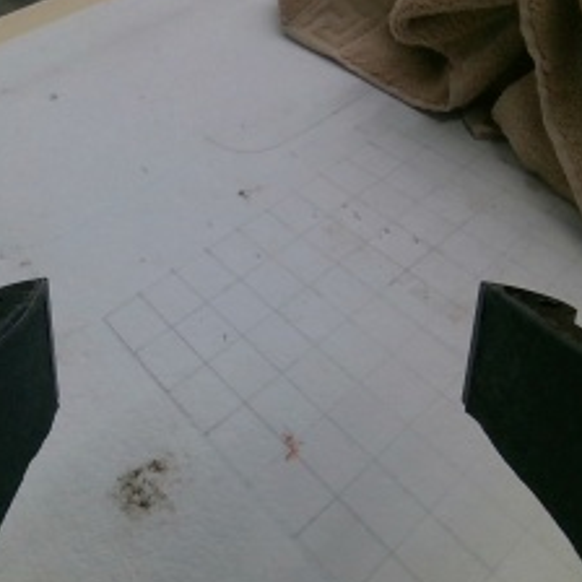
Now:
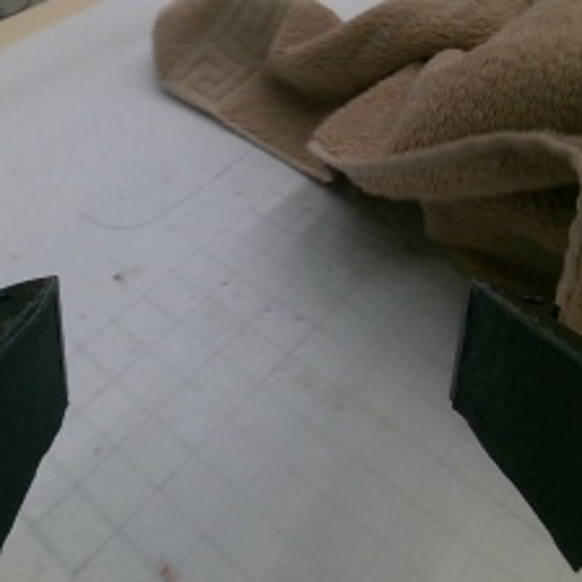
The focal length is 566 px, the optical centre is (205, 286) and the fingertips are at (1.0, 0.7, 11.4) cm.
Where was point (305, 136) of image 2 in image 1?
[428, 80]
